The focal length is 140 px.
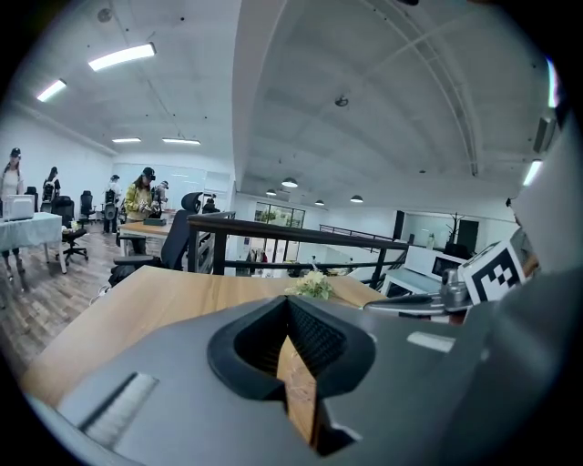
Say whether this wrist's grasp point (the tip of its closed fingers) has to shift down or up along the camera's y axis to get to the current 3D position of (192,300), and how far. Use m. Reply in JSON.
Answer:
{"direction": "down", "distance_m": 0.186}

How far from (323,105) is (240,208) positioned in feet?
19.202

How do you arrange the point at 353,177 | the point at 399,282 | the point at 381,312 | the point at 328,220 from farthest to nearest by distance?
the point at 328,220 → the point at 353,177 → the point at 399,282 → the point at 381,312

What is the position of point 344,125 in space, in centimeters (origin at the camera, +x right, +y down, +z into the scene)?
(140.3, -266.7, 281.8)

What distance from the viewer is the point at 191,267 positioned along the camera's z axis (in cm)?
63.4

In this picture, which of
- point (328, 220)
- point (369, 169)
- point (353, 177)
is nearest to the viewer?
point (369, 169)

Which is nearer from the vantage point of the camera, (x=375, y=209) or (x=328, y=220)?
(x=375, y=209)

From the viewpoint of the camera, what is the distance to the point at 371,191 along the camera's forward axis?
5948 millimetres

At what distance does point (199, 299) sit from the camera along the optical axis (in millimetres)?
395

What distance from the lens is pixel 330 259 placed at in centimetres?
806.2

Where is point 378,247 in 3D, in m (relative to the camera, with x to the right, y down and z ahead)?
(0.821, 0.153, 1.128)

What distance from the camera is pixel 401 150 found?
306.2cm

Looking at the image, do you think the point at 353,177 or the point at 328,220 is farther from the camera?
the point at 328,220

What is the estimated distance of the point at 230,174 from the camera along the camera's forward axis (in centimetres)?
479.4

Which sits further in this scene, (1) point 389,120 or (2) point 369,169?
(2) point 369,169

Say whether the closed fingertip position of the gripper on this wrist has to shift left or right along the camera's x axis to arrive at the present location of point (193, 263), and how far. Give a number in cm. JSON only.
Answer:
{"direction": "left", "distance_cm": 51.9}

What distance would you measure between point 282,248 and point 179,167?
6906mm

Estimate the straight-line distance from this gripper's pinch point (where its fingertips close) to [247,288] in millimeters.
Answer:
515

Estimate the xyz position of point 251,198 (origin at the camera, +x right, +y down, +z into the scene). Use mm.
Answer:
(-1979, -1691, 7053)

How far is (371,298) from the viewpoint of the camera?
0.593 meters

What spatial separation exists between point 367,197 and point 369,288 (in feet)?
21.823

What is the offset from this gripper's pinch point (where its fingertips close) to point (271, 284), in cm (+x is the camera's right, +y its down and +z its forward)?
(-8.9, 20.2, 51.1)

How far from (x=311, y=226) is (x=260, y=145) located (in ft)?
17.602

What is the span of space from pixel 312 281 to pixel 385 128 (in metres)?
4.047

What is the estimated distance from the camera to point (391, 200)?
5.335 meters

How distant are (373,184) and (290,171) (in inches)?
159.94

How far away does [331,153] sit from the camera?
4272 millimetres
